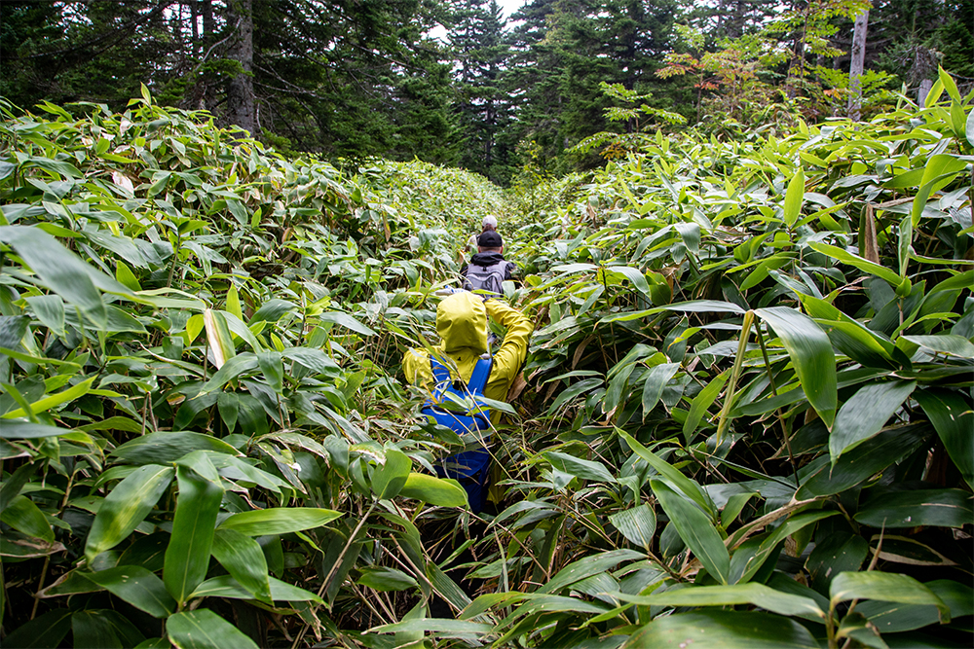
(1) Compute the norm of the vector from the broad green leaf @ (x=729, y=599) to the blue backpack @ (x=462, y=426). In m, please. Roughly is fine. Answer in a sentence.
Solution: I'd say 1.3 meters.
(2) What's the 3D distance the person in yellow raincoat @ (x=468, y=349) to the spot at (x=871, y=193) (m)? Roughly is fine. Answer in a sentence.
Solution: It comes to 1.3 meters.
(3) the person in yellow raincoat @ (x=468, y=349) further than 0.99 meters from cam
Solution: Yep.
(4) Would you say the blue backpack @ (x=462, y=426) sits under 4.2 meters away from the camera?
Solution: Yep.
